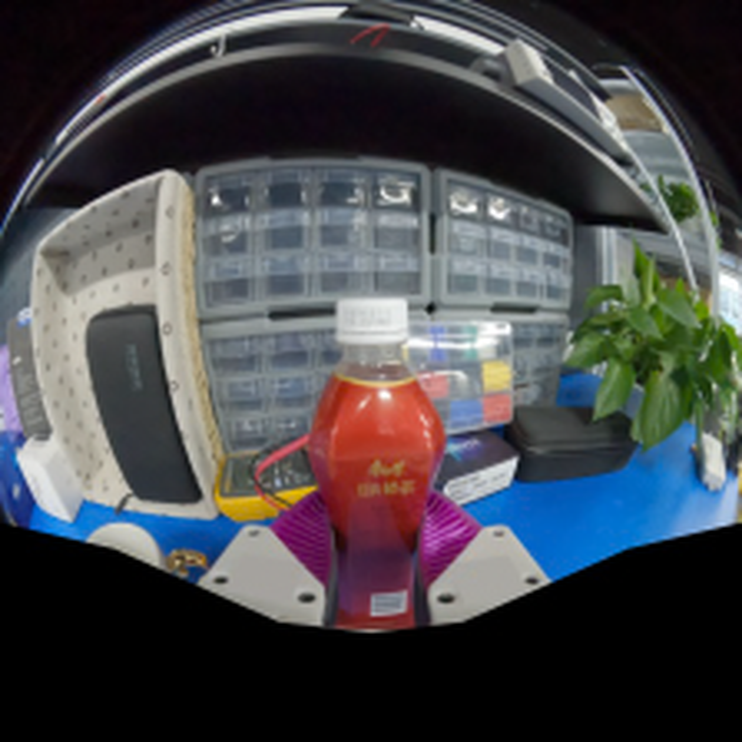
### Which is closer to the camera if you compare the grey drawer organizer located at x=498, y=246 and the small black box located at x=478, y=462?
From the camera's viewpoint, the closer of the grey drawer organizer located at x=498, y=246 and the small black box located at x=478, y=462 is the small black box.

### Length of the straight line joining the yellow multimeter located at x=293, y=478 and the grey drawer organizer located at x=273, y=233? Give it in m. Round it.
The Euclidean distance from the yellow multimeter located at x=293, y=478 to the grey drawer organizer located at x=273, y=233 measures 0.26 metres.

